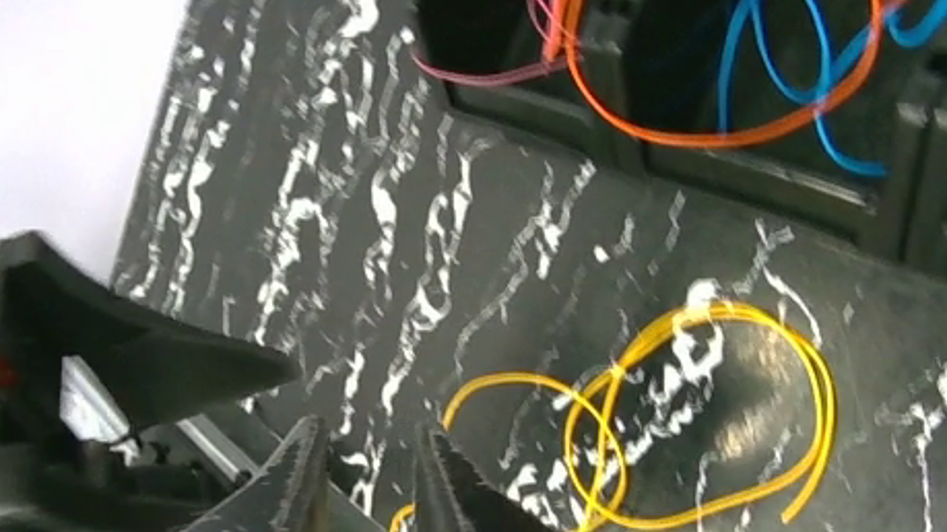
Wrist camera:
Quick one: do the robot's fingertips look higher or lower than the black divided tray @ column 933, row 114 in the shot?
Lower
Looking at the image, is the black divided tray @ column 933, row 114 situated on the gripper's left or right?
Right
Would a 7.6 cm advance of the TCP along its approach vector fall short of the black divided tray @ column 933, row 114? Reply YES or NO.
YES
